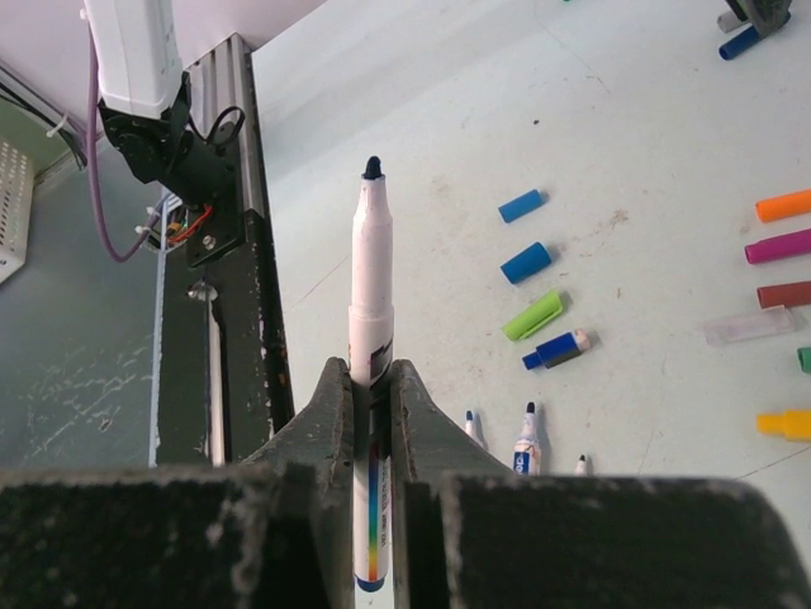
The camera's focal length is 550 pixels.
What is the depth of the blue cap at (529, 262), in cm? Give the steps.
Real size ≈ 3.1 cm
Opposite edges: (507, 277), (547, 250)
Size in pixels = sqrt((547 - 507)^2 + (277 - 250)^2) = 48 px
Depth = focal length * real size / size in pixels = 550 * 3.1 / 48 = 35.5 cm
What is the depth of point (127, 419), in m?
0.500
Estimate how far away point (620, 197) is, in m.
0.363
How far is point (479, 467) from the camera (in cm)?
7.8
